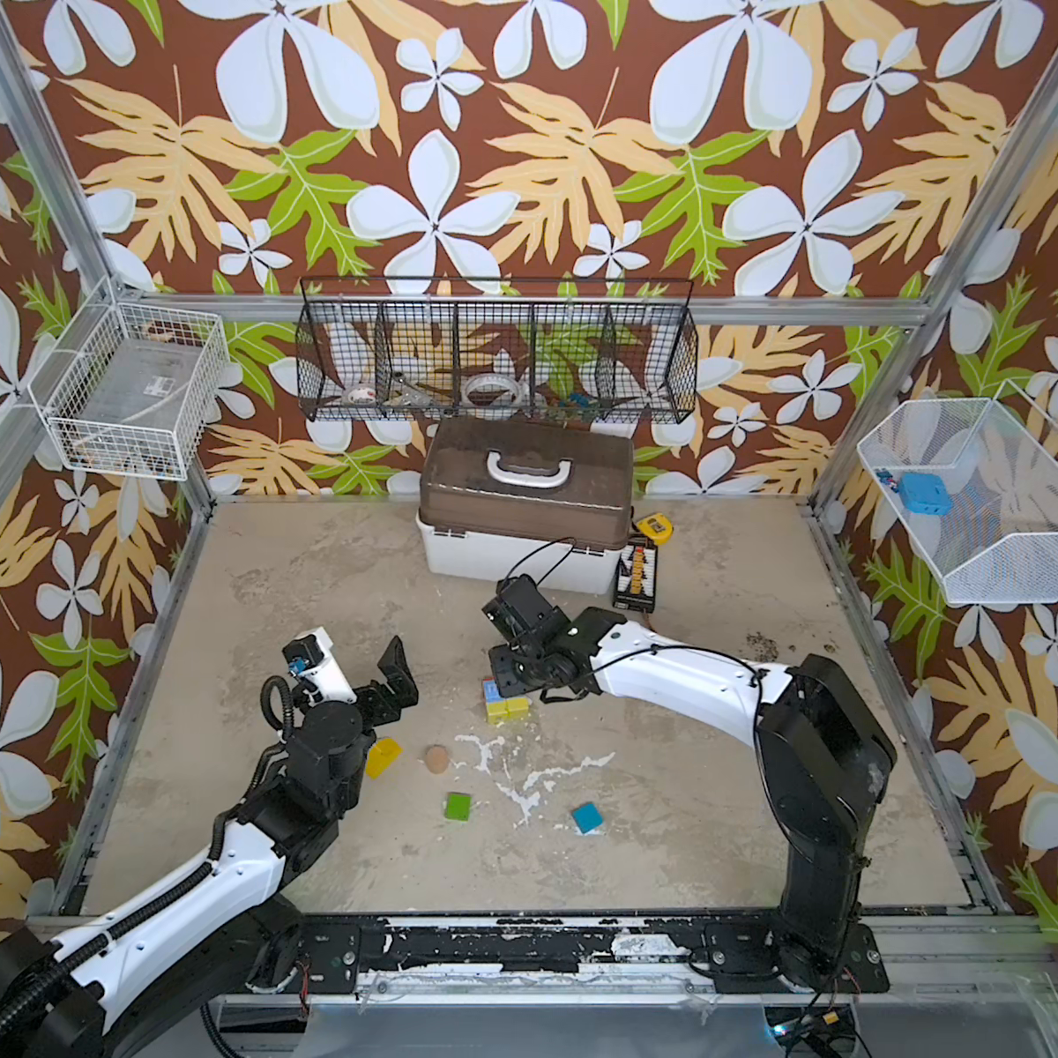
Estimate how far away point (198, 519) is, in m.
1.260
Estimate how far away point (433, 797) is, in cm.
88.1
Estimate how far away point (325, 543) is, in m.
1.165
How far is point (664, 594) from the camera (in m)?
1.095
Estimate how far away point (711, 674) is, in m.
0.553
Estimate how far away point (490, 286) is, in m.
0.936
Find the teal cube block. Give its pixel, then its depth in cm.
(588, 817), 85.9 cm
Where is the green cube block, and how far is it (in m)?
(458, 805), 0.868 m
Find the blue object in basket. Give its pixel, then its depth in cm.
(925, 493), 87.0 cm
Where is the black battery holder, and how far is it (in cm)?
(637, 571), 110.3 cm
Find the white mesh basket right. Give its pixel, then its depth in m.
(1030, 516), 0.792 m
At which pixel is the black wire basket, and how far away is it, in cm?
(458, 350), 98.5 cm
